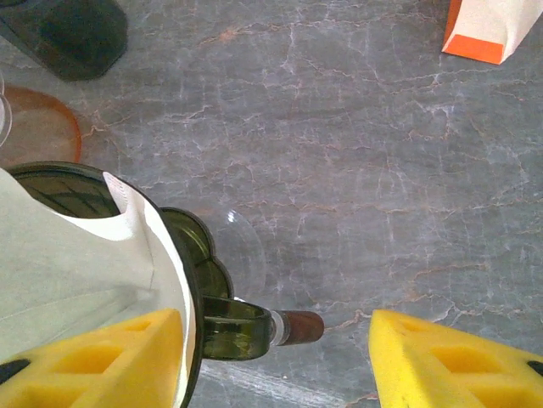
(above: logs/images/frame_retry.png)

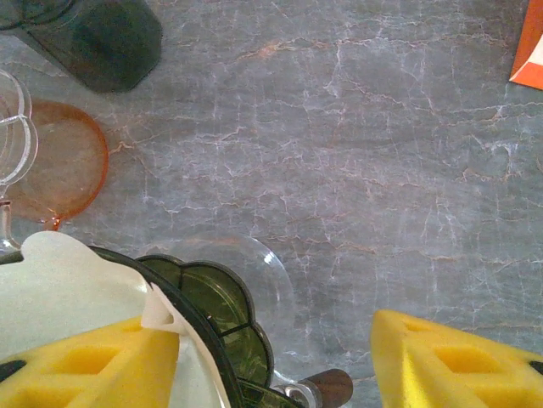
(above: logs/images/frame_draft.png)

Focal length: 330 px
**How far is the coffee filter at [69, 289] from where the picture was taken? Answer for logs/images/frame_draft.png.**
0.098 m.

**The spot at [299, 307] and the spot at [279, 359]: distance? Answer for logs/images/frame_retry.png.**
0.046 m.

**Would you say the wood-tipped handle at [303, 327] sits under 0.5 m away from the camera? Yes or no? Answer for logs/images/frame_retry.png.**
Yes.

